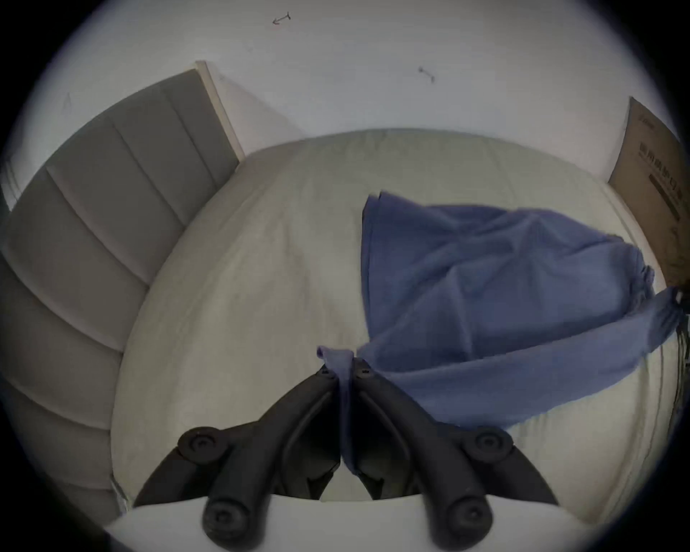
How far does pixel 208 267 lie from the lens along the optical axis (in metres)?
0.258

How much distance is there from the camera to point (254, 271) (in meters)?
0.233

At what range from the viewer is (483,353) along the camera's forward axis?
5.60 inches

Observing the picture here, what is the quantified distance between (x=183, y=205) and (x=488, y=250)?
57.9 cm

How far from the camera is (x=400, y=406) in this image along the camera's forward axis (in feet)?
0.210

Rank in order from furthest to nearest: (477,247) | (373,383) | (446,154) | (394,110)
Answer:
(394,110) > (446,154) > (477,247) > (373,383)

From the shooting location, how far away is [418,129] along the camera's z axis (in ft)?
1.417

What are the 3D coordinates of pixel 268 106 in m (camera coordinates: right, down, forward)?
(-0.231, -0.512, 0.444)

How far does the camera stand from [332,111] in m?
0.458

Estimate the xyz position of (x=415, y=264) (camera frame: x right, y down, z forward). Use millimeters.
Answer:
(69, -12, 195)

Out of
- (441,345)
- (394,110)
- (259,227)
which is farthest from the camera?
(394,110)

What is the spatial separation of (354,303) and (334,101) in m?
0.568

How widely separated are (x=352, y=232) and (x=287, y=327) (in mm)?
132

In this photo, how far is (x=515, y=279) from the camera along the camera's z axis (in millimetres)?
167

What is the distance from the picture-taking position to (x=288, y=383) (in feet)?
0.509

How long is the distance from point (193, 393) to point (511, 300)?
34.4 centimetres

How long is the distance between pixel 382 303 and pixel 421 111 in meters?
0.563

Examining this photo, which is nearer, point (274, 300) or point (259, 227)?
point (274, 300)

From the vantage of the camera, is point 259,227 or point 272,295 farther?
point 259,227

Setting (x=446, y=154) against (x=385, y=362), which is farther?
(x=446, y=154)

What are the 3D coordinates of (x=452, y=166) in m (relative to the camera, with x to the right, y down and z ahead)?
(0.193, -0.199, 0.302)

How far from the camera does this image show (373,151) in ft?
1.208
